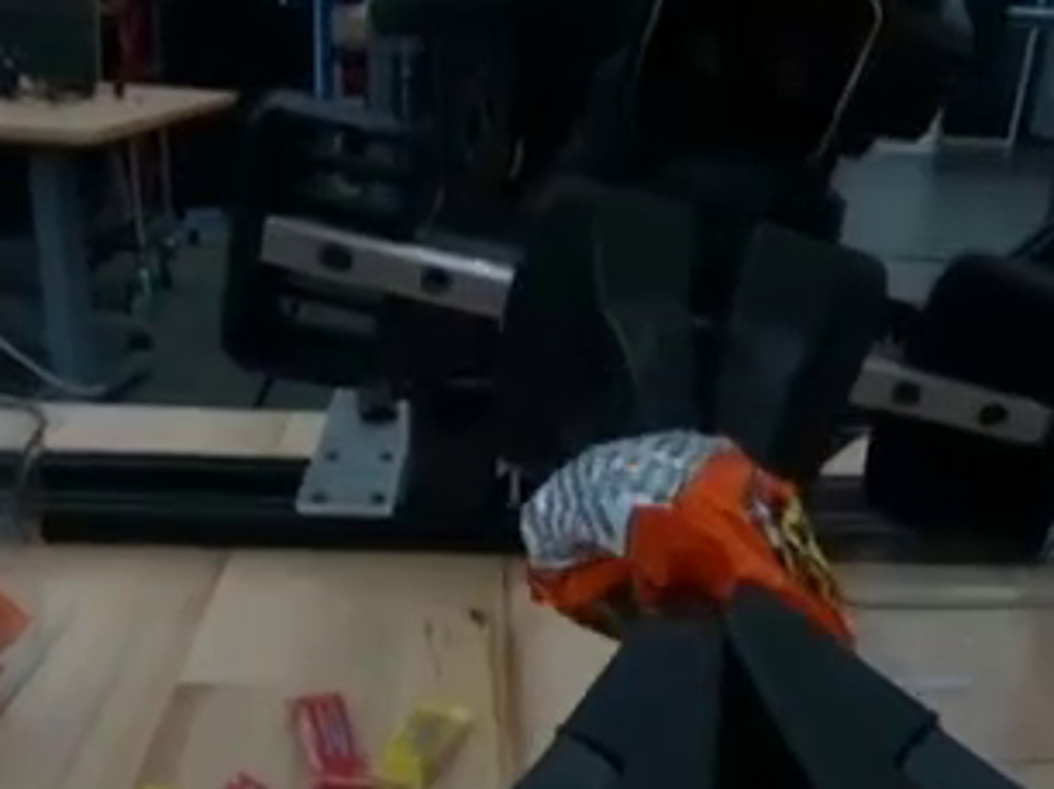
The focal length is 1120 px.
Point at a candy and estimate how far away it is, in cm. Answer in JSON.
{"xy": [669, 532], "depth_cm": 13.2}
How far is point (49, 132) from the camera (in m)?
2.211
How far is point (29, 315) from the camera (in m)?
2.896
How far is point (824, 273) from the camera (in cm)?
20.8
